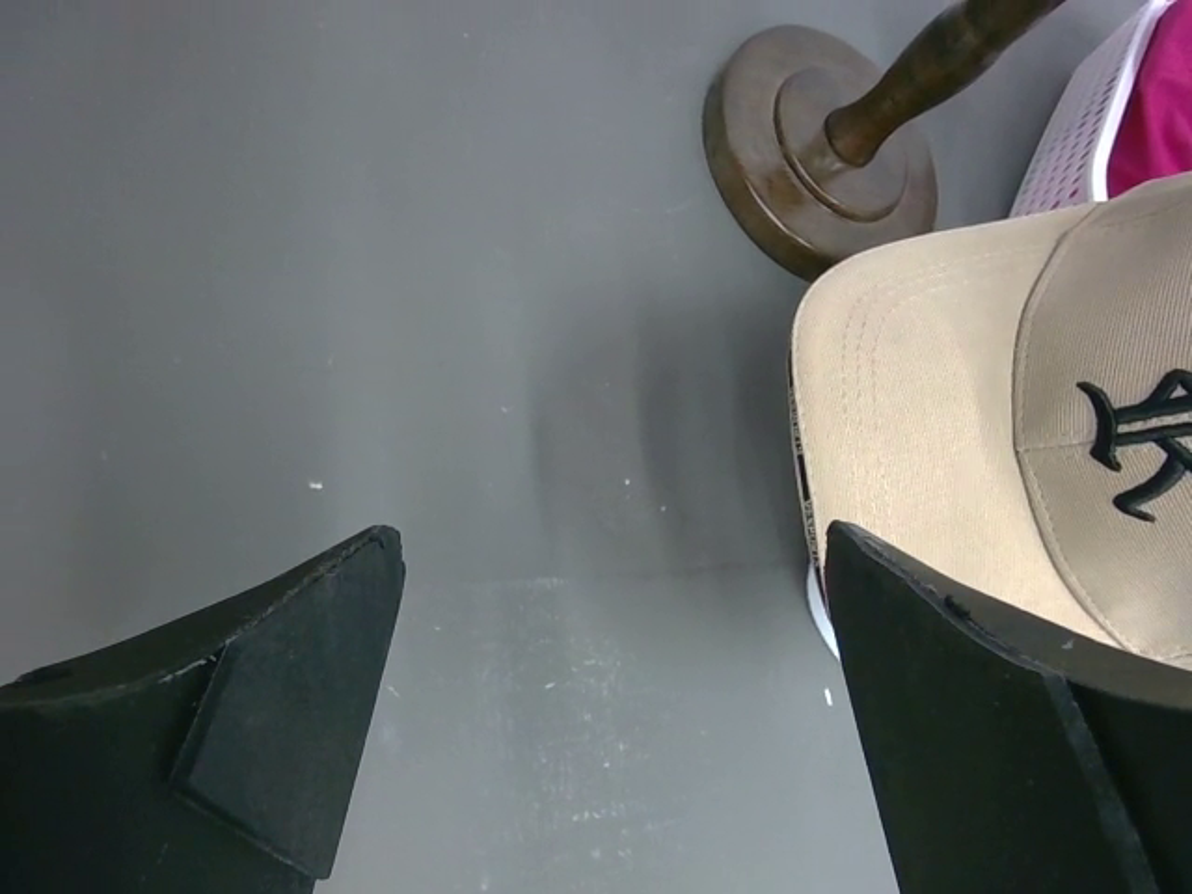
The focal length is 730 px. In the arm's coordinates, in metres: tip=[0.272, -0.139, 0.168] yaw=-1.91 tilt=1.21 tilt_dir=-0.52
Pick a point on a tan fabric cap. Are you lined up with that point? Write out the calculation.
Tan fabric cap: at (1004, 431)
Spot straight below the gripper: (443, 602)
Gap right in the picture ≈ 0.146 m
Gap up in the picture ≈ 0.048 m
Picture right, in the arm's axes = (cos(yaw), sin(yaw)) = (cos(-1.91), sin(-1.91)) = (-0.333, -0.943)
Picture up, in the arm's axes = (-sin(yaw), cos(yaw)) = (0.943, -0.333)
Move = gap right × picture right + gap up × picture up = 0.146 × (-0.333, -0.943) + 0.048 × (0.943, -0.333) = (-0.003, -0.154) m
Goal = tip + move = (0.272, -0.139) + (-0.003, -0.154) = (0.269, -0.293) m
Distance to move = √((-0.003)² + (-0.154)²) = 0.154 m
Lined up (within 0.02 m)? 0.154 ≥ 0.02, so no
